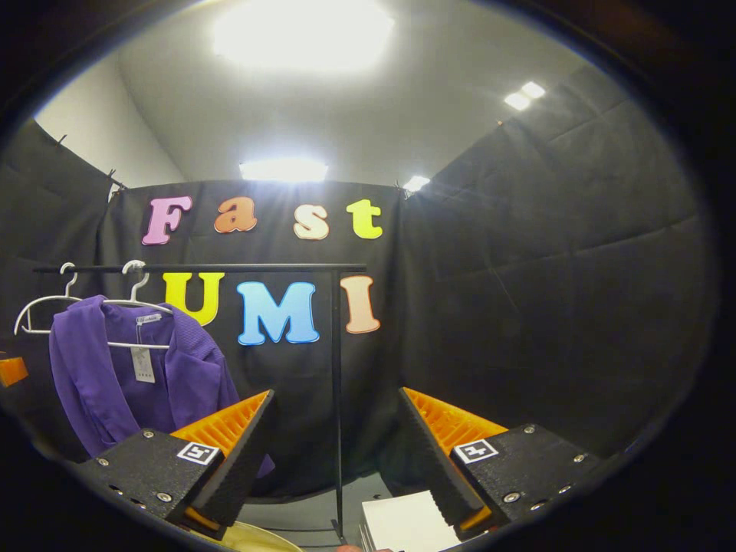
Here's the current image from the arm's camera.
Query: Given point (402, 188) and point (376, 330), return the one farther from the camera.
Result: point (402, 188)
Query: Given point (223, 213) and point (223, 422), return the one farther from the camera.
Result: point (223, 213)
Query: Given point (528, 287) and point (240, 208), return the one farther from the camera.
Result: point (240, 208)
Query: Depth reading at point (520, 378)?
Result: approx. 52 centimeters
Query: what is distance between point (223, 213) and point (240, 208)
Result: approx. 10 centimeters
